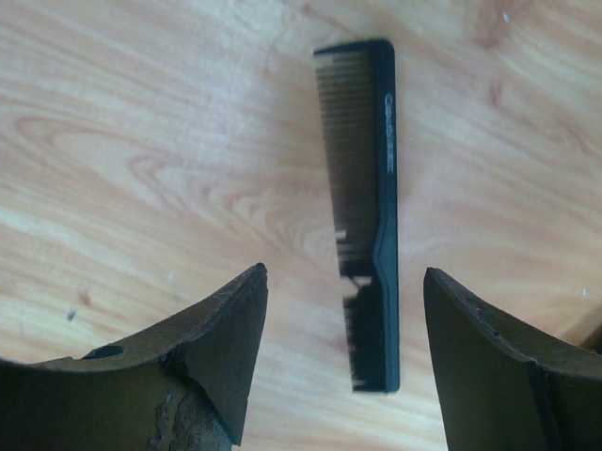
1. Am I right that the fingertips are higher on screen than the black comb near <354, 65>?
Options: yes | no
no
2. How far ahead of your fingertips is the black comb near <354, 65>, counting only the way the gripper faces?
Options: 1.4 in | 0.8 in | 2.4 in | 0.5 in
2.4 in
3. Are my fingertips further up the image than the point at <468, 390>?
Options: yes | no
yes
